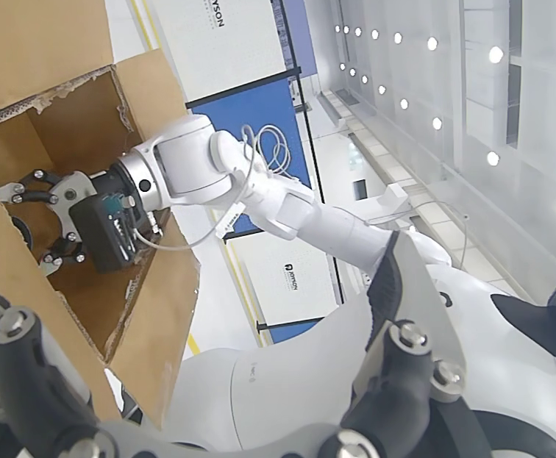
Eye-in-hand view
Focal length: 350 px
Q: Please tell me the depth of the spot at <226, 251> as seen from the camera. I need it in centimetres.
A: 386.3 centimetres.
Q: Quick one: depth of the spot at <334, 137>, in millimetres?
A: 6945 millimetres.
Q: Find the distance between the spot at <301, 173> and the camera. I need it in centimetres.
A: 346.2 centimetres.
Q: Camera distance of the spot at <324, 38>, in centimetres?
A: 722.2 centimetres.
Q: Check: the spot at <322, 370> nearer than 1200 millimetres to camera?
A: Yes.
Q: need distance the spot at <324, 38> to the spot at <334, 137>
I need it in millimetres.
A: 2142 millimetres.
